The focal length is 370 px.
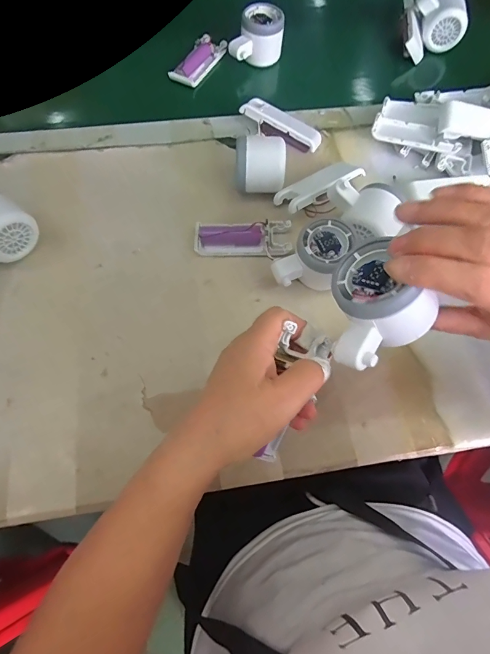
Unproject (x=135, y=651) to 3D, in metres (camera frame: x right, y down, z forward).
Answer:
(-0.061, 0.181, 0.206)

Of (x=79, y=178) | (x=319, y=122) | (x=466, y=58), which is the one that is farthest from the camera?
(x=466, y=58)

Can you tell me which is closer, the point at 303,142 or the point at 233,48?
the point at 303,142

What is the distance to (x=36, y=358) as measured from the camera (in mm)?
350

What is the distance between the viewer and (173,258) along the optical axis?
40.2cm

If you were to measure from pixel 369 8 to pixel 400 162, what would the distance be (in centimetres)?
47.6

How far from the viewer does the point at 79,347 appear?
355 mm

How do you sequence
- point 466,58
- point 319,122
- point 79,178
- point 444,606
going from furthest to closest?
point 466,58 > point 319,122 > point 79,178 > point 444,606

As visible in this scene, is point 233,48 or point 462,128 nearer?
point 462,128

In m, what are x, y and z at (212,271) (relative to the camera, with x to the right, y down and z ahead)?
(-0.035, -0.059, 0.395)

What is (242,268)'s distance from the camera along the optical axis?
398mm

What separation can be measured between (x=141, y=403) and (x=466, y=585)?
270mm

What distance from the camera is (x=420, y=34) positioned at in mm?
548

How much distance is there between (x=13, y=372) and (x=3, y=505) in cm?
11.3

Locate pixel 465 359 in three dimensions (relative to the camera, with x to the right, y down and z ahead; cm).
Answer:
(21.6, 3.2, 36.1)

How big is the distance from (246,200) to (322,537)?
1.210ft

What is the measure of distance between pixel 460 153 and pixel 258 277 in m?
0.299

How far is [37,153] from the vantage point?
0.443 metres

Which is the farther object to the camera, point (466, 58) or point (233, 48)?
point (466, 58)

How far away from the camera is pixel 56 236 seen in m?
0.406

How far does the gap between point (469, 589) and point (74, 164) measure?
1.764 ft

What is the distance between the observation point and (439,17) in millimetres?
530

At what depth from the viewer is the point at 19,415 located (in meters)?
0.332
